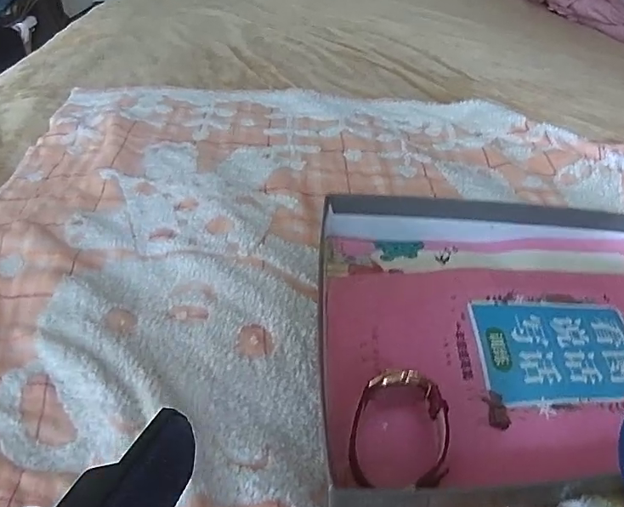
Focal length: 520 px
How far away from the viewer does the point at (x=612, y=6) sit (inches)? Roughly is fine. 47 in
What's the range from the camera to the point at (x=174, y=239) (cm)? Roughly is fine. 39 cm
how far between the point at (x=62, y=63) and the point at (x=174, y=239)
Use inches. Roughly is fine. 21 in
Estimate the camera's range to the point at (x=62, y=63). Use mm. 724 mm
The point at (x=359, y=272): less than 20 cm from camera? no
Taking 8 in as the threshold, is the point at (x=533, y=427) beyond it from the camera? yes
